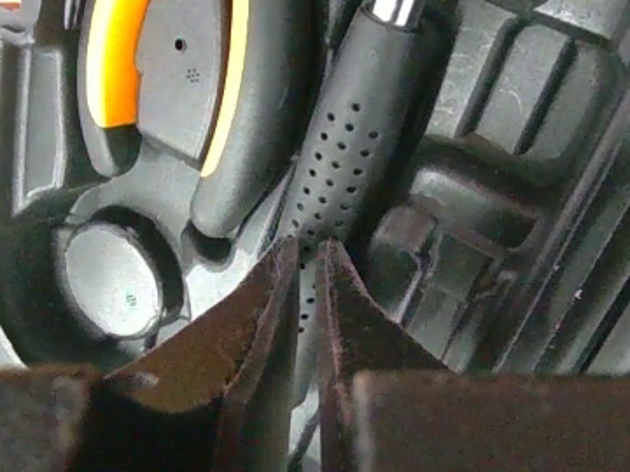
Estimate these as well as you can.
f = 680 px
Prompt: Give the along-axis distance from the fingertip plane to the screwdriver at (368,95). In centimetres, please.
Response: 1.2 centimetres

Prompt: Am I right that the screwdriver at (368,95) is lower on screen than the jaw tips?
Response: no

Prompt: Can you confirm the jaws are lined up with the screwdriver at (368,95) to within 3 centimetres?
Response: no

